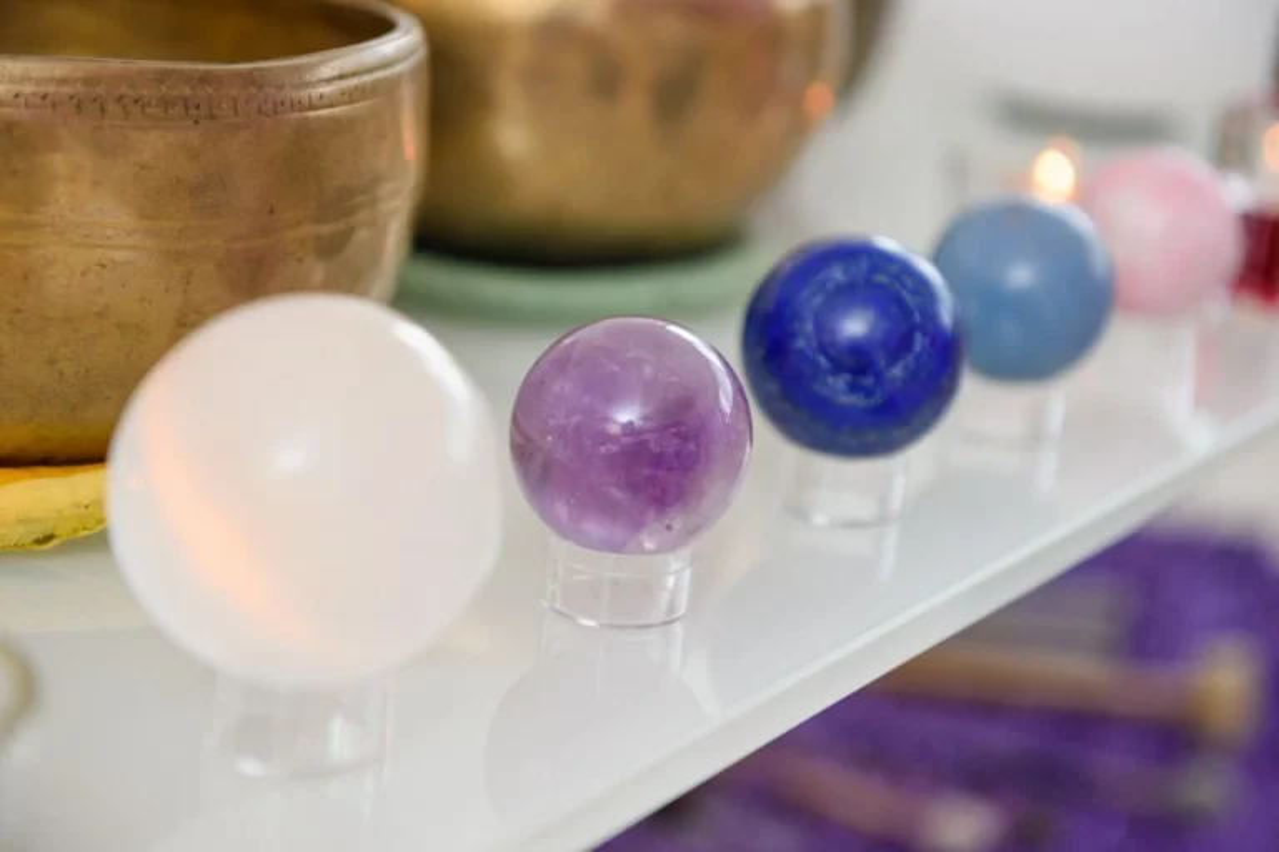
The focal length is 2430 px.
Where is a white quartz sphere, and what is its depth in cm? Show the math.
Position in the image: (307, 491)
Edges: (147, 611), (463, 375)
Size in the image = √((463 − 147)² + (611 − 375)²) = 394 px
Physical size ≈ 6.0 cm
Depth = focal length × physical size ÷ size in the image = 2430 × 6.0 ÷ 394 = 37.0 cm
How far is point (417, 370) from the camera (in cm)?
36.9
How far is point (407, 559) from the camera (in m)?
0.37
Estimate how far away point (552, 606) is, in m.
0.44
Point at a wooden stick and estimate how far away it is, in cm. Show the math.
Position in the image: (1099, 688)
Edges: (883, 678), (1259, 698)
Size in the image = √((1259 − 883)² + (698 − 678)²) = 377 px
Physical size ≈ 14.1 cm
Depth = focal length × physical size ÷ size in the image = 2430 × 14.1 ÷ 377 = 90.9 cm
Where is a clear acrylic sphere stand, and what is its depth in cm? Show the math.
Position in the image: (300, 728)
Edges: (212, 728), (388, 729)
Size in the image = √((388 − 212)² + (729 − 728)²) = 176 px
Physical size ≈ 2.9 cm
Depth = focal length × physical size ÷ size in the image = 2430 × 2.9 ÷ 176 = 40.0 cm
